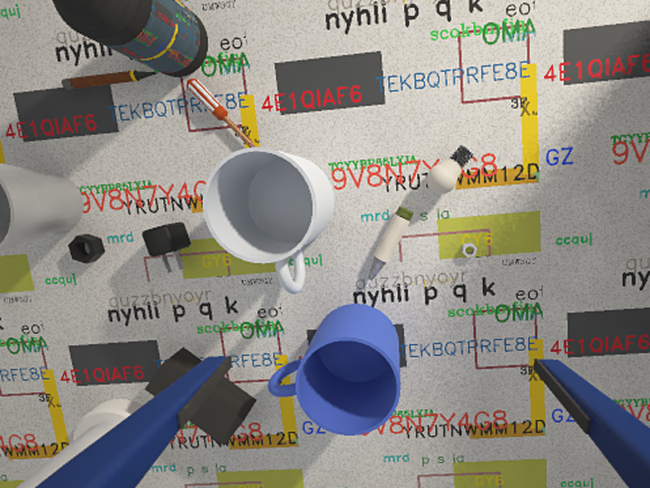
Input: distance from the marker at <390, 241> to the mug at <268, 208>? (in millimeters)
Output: around 125 millimeters
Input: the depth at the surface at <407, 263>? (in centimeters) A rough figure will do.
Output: around 37 centimeters
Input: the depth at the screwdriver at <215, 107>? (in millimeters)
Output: around 364 millimeters
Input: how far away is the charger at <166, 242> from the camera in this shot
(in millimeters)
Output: around 370 millimeters
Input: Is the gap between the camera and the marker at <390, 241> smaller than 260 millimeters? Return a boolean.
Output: false
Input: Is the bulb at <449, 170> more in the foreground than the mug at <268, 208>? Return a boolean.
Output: true
